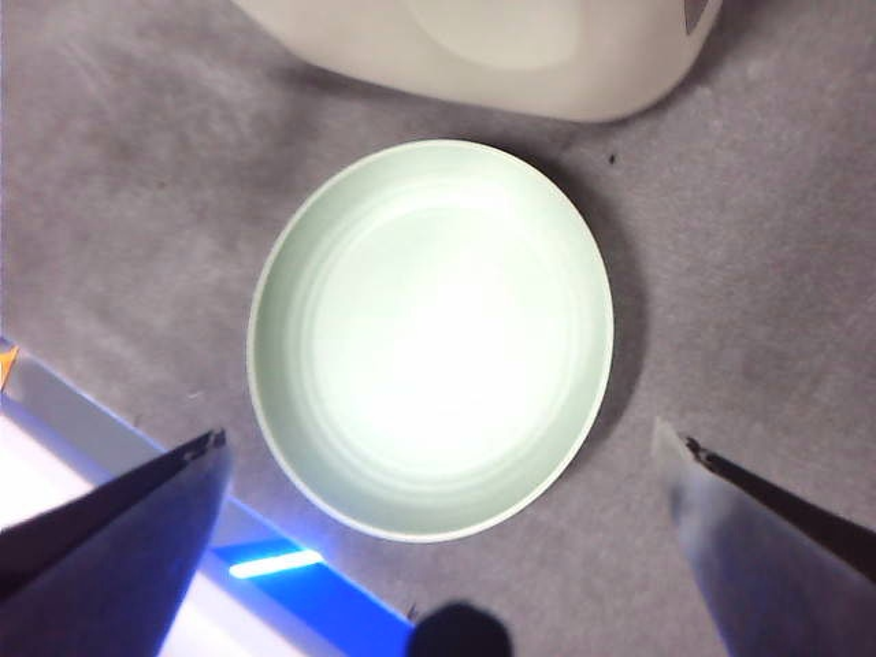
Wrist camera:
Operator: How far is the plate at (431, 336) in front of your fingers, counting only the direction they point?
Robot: 18.8 cm
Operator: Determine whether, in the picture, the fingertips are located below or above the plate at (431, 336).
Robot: below
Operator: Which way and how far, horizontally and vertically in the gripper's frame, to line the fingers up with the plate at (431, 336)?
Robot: left: 0.9 cm, then down: 5.0 cm
